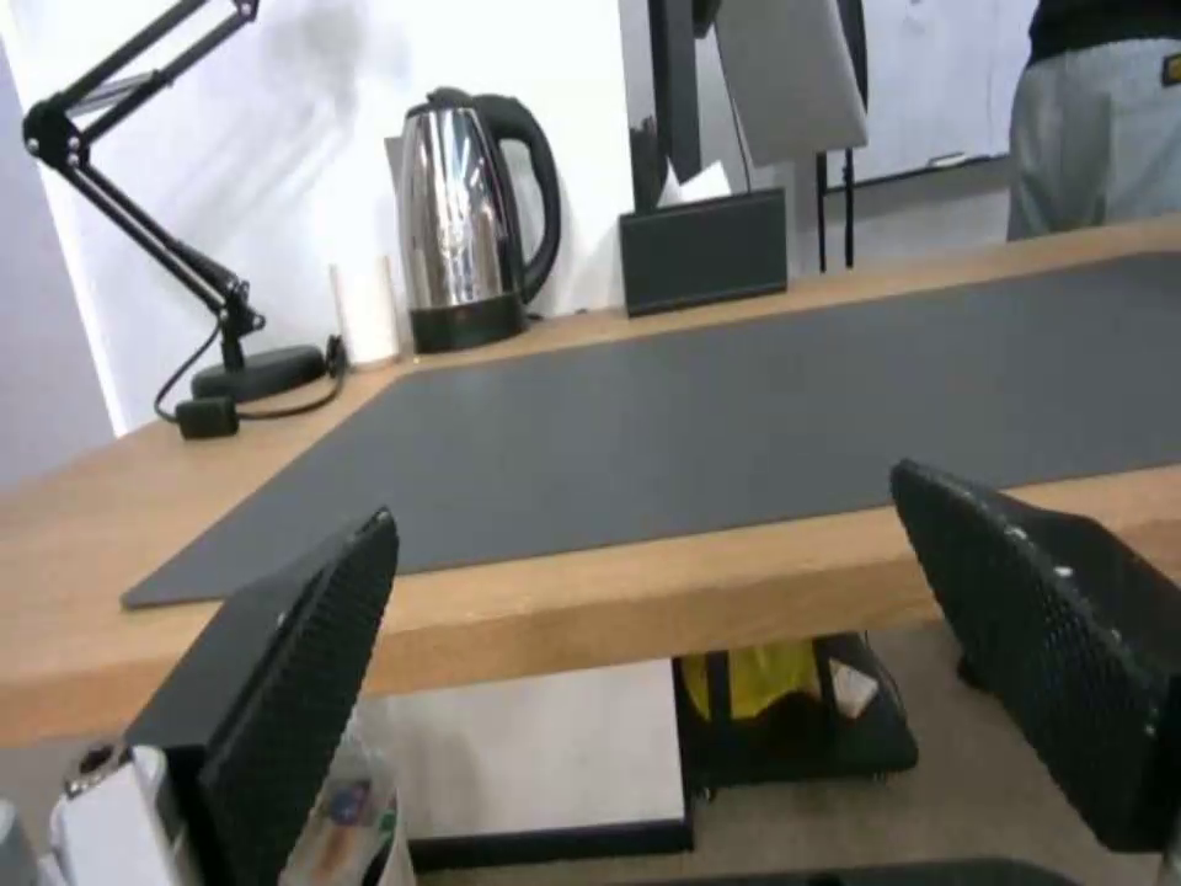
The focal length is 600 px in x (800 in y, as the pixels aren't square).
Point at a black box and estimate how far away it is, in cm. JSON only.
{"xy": [711, 250], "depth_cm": 72.5}
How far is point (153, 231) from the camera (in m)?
0.652
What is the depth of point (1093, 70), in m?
0.905
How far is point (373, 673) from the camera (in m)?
0.217
